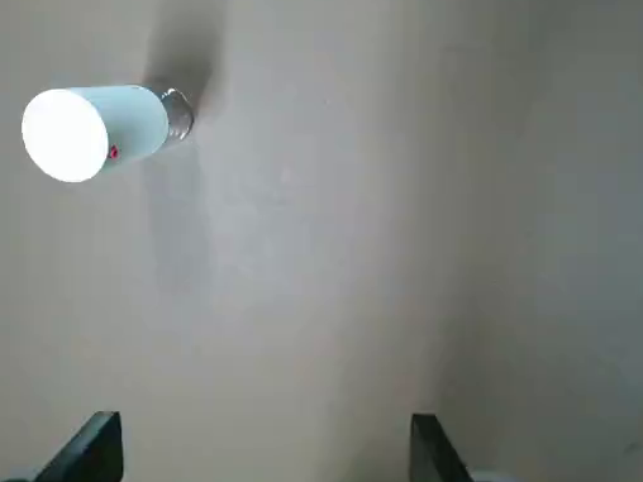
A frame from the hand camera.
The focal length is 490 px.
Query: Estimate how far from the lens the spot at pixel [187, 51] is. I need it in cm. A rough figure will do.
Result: Around 46 centimetres.
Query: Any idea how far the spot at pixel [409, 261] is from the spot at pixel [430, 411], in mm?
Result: Around 189 millimetres.
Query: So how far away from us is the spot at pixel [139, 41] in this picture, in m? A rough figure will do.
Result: Around 0.46 metres.
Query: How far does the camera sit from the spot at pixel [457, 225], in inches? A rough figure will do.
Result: Around 19 inches.
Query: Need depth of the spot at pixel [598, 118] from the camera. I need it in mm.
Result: Around 457 millimetres.
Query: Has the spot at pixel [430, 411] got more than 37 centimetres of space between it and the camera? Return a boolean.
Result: True
